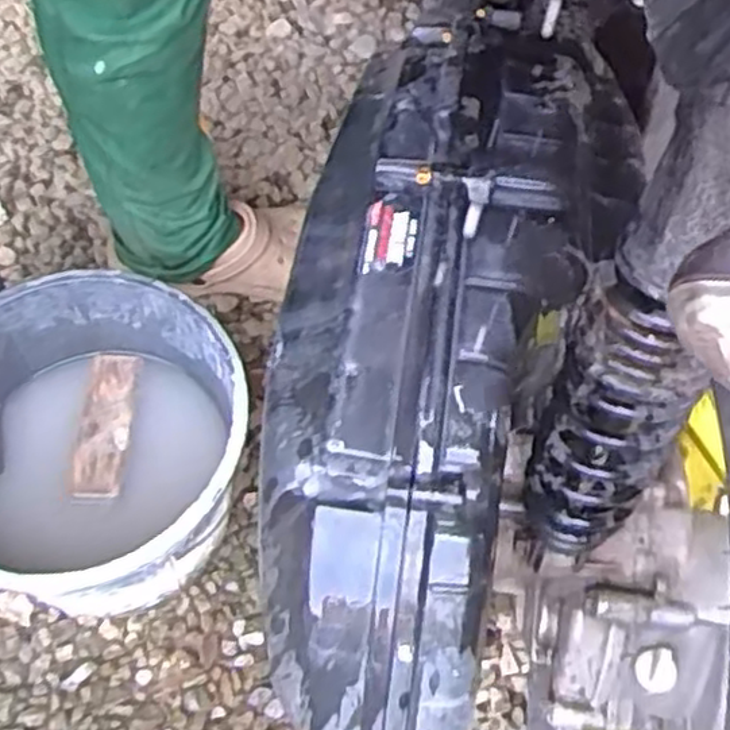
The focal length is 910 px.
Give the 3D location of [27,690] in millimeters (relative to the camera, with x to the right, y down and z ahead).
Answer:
(-303, 291, 834)

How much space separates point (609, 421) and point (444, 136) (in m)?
0.154

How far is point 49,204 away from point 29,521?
45.2 cm

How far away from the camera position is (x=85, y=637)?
2.815 ft

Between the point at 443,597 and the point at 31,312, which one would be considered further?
the point at 31,312

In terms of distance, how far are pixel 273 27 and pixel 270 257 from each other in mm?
435

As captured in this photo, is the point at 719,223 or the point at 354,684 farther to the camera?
the point at 354,684

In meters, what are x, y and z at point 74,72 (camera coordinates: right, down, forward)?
(-0.239, -0.242, 0.736)

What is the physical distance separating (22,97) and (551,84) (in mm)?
896

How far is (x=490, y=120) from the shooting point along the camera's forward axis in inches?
17.56

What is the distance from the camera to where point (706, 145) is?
0.277 m

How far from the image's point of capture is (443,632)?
1.248 feet

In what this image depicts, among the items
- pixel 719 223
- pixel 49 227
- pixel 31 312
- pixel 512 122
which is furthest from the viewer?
pixel 49 227

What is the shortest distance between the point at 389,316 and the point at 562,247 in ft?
0.277

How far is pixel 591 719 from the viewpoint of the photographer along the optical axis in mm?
541

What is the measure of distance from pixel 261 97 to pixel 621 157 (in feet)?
2.546

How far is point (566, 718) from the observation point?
0.542 meters

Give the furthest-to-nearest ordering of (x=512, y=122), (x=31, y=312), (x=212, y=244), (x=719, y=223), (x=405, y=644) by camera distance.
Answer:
(x=212, y=244) > (x=31, y=312) > (x=512, y=122) > (x=405, y=644) > (x=719, y=223)

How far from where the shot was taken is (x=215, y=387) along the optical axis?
2.656 ft

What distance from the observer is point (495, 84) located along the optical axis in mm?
467

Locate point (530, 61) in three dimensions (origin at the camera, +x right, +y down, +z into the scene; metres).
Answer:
(0.091, -0.166, 0.491)

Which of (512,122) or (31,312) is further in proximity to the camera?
(31,312)

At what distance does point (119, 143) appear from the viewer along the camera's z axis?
0.817 metres
